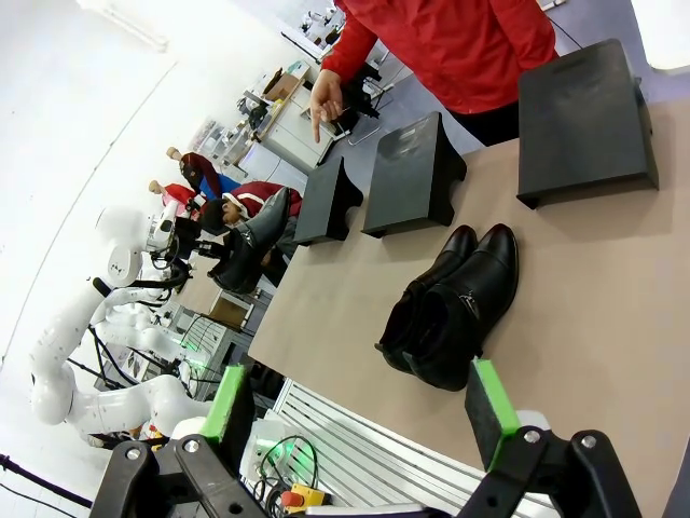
The surface at [297, 309] — depth in metres?
1.10
Which is nearer in depth, the surface at [221, 60] or the surface at [65, 171]?
surface at [65, 171]
Estimate depth: the surface at [403, 243]. (Unit: metres)
0.84
is the surface at [193, 64] further away than 3 m from cam
Yes
Relative to the camera, is the surface at [231, 31] farther off than the surface at [166, 346]?
Yes
